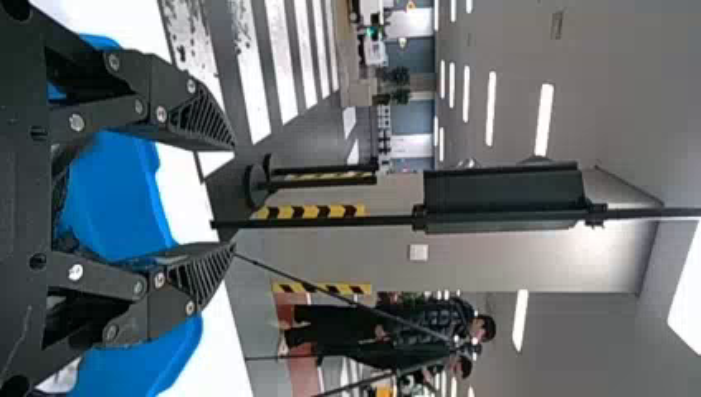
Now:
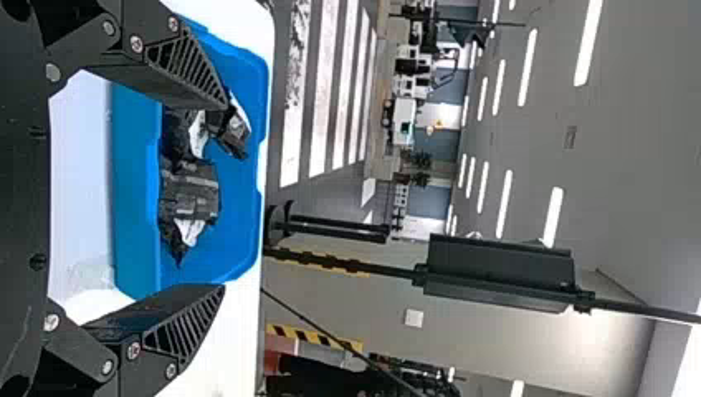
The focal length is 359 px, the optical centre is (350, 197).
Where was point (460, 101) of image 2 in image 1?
[430, 3]
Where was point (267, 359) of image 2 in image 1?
[280, 314]
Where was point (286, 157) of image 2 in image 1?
[252, 109]
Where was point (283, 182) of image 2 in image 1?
[255, 138]
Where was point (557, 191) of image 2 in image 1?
[547, 87]
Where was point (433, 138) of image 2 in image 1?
[408, 49]
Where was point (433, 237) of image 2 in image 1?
[427, 173]
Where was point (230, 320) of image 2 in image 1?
[200, 382]
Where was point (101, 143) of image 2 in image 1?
out of view
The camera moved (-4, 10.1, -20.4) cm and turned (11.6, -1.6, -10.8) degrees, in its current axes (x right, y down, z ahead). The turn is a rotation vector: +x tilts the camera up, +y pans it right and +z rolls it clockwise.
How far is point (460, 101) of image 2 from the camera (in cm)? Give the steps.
Same point in image 1: (430, 3)
Lens distortion: small
With the camera's turn undone = (430, 3) rotated by (-11.6, 1.6, 10.8) degrees = (460, 105)
Parallax in y = 105 − 101 = 4 px, too small to triangulate
Estimated depth ≈ 921.3 cm
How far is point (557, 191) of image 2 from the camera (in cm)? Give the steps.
Same point in image 1: (547, 87)
Lens distortion: small
With the camera's turn undone = (547, 87) rotated by (-11.6, 1.6, 10.8) degrees = (564, 200)
Parallax in y = 200 − 191 = 9 px, too small to triangulate
Estimated depth ≈ 423.2 cm
